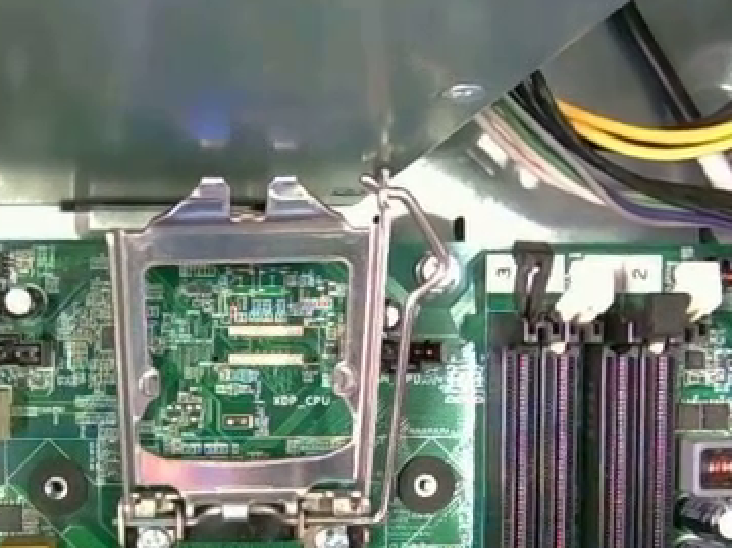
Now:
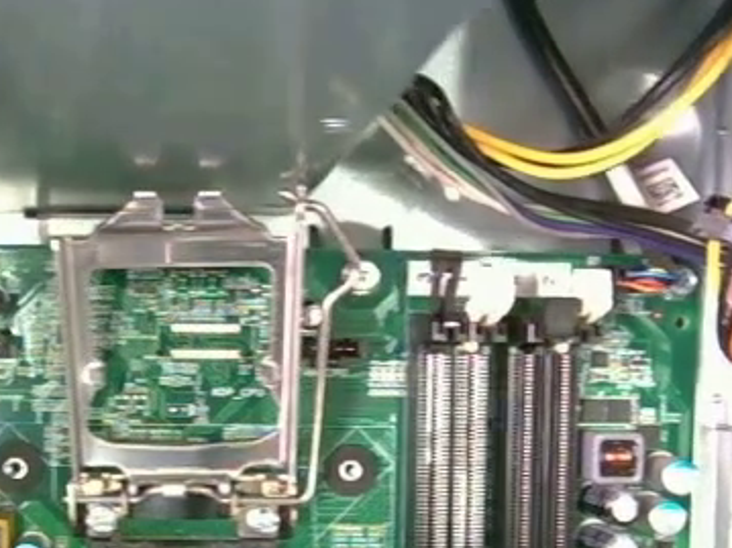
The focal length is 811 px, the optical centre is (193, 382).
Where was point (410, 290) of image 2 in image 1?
[489, 286]
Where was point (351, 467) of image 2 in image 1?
[426, 482]
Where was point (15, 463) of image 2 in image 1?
[56, 482]
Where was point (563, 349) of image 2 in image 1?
[659, 349]
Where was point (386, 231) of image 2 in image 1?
[458, 222]
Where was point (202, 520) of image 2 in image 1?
[265, 542]
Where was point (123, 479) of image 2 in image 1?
[178, 499]
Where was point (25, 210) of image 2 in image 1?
[62, 203]
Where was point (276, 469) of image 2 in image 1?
[347, 485]
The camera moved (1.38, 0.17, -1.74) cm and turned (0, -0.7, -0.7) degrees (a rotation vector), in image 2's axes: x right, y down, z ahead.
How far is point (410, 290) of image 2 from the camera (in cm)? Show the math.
Same point in image 1: (489, 286)
Lens distortion: small
Without the rotation = (489, 286) rotated by (0, 0.7, 0.7) degrees = (501, 289)
Shift in x = 501 − 410 = 91 px
Pixels from centre = 501 − 193 = 308 px
Depth = (focal length × move right − pixels from centre × move ahead) ÷ shift = (811 × 1.38 − 308 × (-1.74)) ÷ 91 = (1119.18 − (-535.92)) ÷ 91 = 1655.1 ÷ 91 = 18.2 cm
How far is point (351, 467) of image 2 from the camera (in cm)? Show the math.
Same point in image 1: (426, 482)
Lens distortion: small
Without the rotation = (426, 482) rotated by (0, 0.7, 0.7) degrees = (436, 485)
Shift in x = 436 − 351 = 85 px
Pixels from centre = 436 − 193 = 243 px
Depth = (focal length × move right − pixels from centre × move ahead) ÷ shift = (811 × 1.38 − 243 × (-1.74)) ÷ 85 = (1119.18 − (-422.82)) ÷ 85 = 1542 ÷ 85 = 18.1 cm
